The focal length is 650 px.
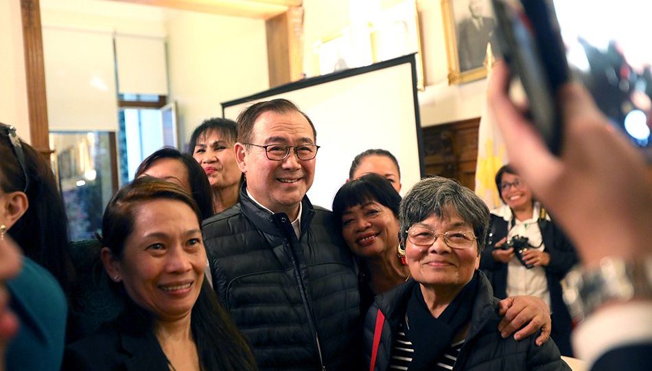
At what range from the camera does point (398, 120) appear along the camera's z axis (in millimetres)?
4844

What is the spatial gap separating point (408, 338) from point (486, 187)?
2.63 m

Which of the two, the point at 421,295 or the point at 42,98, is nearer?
the point at 421,295

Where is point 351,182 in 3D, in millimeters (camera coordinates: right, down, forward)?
(94, -12, 2441)

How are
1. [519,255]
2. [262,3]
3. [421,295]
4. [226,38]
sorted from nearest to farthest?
1. [421,295]
2. [519,255]
3. [262,3]
4. [226,38]

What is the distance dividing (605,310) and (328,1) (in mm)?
6161

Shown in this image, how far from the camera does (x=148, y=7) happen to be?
9320 mm

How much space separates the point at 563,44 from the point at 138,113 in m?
9.84

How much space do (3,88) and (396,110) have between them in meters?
3.14

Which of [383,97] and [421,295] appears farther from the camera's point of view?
[383,97]

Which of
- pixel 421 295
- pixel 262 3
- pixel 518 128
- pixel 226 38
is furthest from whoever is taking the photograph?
pixel 226 38

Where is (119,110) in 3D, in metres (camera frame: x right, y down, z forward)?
(-2.96, -1.08, 9.32)

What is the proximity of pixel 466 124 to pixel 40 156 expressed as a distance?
12.5 feet

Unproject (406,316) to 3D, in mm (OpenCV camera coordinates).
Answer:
(256, 416, 2068)

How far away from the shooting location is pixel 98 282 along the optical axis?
1675 mm

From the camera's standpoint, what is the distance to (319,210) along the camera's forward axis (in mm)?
2398

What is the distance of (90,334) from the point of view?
158cm

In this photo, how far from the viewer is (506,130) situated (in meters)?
0.48

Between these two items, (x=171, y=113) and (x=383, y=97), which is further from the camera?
(x=171, y=113)

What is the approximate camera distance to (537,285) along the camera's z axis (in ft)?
11.6

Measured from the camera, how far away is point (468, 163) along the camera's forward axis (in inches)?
200

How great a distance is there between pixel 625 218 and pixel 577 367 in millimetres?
1950

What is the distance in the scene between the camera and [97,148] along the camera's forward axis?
29.8 feet
